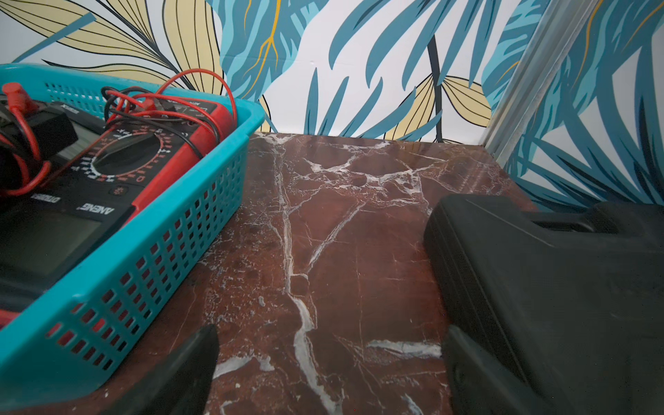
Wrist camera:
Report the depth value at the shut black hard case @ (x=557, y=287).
156 millimeters.
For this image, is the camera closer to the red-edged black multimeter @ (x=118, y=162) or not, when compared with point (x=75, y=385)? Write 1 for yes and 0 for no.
0
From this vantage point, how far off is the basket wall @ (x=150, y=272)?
158 millimeters.
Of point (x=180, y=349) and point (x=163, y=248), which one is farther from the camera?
Point (x=163, y=248).
